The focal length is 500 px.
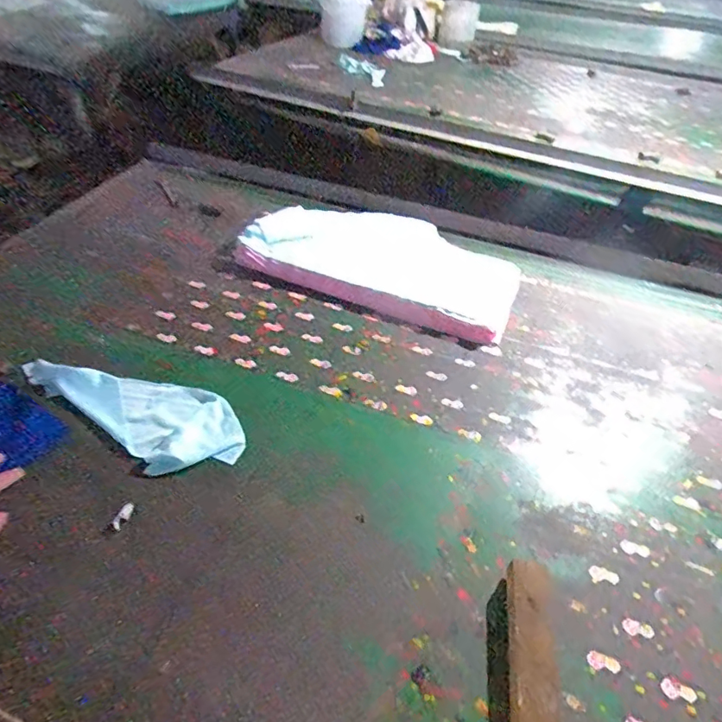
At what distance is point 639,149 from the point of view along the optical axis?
151.1 centimetres

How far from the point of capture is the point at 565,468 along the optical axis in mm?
723

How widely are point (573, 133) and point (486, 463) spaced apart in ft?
4.256

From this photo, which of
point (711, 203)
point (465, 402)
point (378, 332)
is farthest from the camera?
point (711, 203)

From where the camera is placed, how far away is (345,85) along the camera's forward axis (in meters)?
1.516

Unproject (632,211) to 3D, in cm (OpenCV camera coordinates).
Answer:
(72.5, -40.0, 134.4)

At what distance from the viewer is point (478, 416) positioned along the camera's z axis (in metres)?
0.780

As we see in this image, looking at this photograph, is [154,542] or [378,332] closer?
[154,542]

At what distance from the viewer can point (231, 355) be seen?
85.6cm

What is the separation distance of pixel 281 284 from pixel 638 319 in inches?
27.59

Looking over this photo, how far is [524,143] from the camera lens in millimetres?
1432

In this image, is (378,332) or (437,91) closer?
(378,332)

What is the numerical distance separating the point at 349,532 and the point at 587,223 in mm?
1033

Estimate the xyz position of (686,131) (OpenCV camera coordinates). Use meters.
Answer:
(1.074, -0.757, 1.663)

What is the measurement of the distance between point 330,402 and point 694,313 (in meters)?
0.763

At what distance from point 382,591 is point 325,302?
53.9 centimetres

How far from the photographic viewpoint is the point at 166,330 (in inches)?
33.72

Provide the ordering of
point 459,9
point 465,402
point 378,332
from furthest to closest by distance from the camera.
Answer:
point 459,9
point 378,332
point 465,402

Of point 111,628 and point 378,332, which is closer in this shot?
point 111,628

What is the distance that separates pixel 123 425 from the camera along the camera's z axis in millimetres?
718

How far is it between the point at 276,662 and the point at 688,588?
49.6 cm

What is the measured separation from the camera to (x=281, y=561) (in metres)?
0.624

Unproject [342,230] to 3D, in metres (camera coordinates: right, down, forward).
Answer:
(-0.040, -0.280, 1.077)
